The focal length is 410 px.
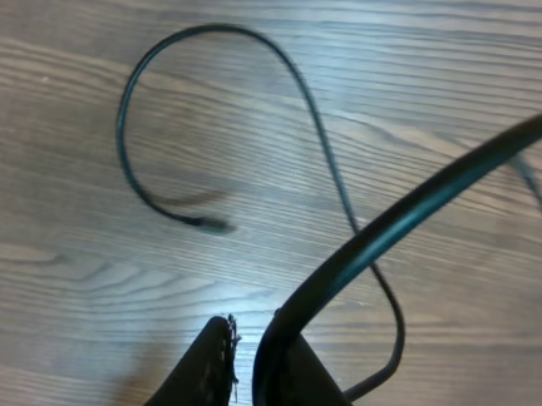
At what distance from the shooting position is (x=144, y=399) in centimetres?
38.3

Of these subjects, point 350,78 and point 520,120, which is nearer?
point 350,78

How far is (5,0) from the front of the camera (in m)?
0.278

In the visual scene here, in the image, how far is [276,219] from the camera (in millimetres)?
344

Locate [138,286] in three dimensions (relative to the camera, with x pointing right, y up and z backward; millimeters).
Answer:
(-115, -72, -350)

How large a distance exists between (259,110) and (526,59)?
0.216 metres

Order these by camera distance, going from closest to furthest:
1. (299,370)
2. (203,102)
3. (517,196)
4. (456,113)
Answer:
(299,370) < (203,102) < (456,113) < (517,196)

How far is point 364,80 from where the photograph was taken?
0.318 meters

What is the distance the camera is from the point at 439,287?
378 mm

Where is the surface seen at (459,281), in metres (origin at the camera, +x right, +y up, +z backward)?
(0.172, -0.071, -0.378)

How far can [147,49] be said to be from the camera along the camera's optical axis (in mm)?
296

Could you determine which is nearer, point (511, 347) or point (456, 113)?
point (456, 113)

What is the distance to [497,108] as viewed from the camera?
33.5 cm

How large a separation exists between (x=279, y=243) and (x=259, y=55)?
6.05 inches

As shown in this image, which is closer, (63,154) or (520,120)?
(63,154)

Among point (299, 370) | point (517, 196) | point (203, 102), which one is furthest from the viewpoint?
point (517, 196)

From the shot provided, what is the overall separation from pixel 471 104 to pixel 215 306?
27.4 cm

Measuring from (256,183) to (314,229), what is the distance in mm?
64

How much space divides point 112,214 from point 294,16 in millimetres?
211

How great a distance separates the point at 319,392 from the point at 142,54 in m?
0.292

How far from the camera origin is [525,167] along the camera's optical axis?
1.155ft

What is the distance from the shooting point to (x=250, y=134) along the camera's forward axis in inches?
12.66

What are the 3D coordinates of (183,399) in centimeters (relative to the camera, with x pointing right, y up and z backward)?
(-1.3, -2.9, -6.0)
